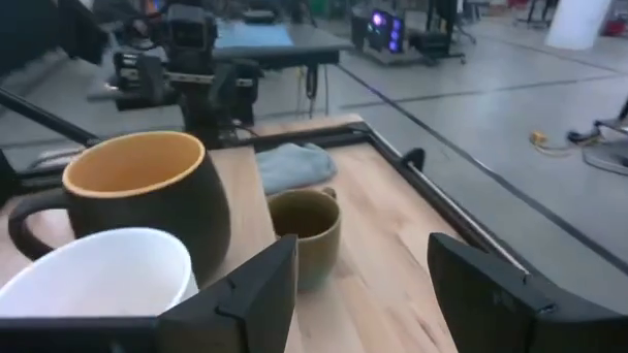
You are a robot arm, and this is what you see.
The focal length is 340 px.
Suppose you drive the end effector forward by 8.3 centimetres. Would you still come up short of the white mug seen at 98,274? Nope.
left/right + up/down from the tool axis to the white mug seen at 98,274
Report lengths in cm. A rough figure will do. Approximately 14 centimetres left and 5 centimetres down.
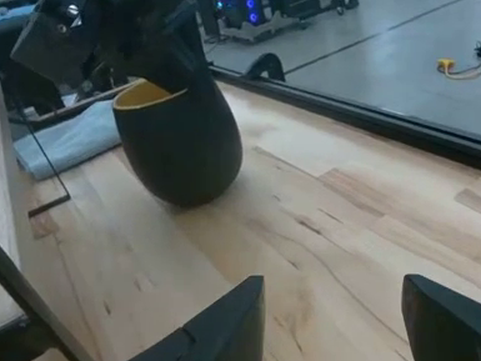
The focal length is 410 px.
Suppose you drive the end effector forward by 30 centimetres. Would you still come up short of the dark mug seen at 184,141? Nope.
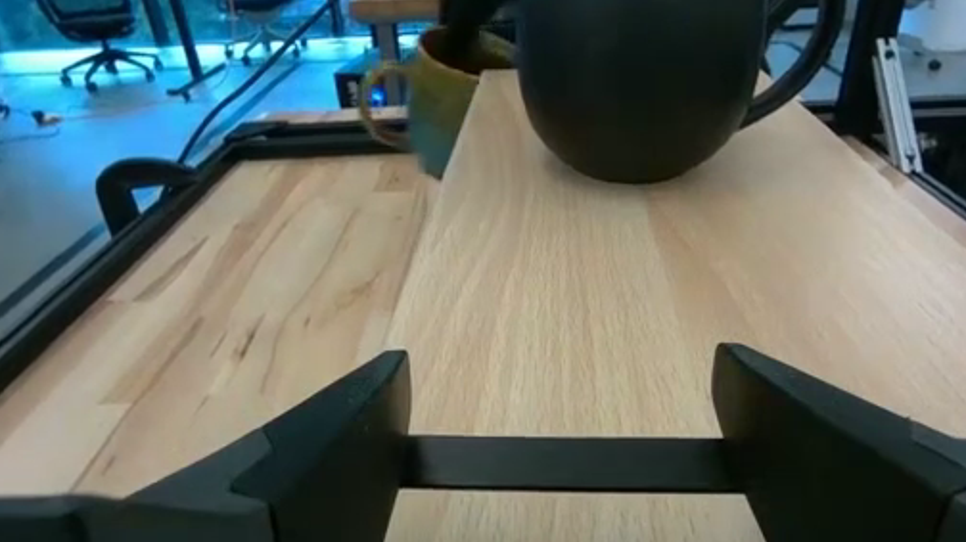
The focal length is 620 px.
Suppose you drive the end effector forward by 30 centimetres. Would you still come up short of the dark mug seen at 650,31? Nope.
